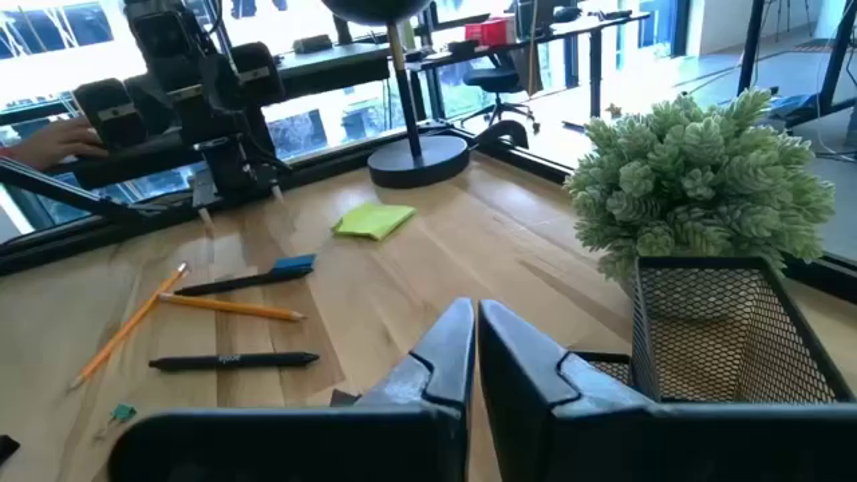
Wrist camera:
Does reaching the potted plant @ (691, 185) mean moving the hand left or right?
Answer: Right.
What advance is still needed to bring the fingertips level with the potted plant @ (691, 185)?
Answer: Approx. 0.143 metres.
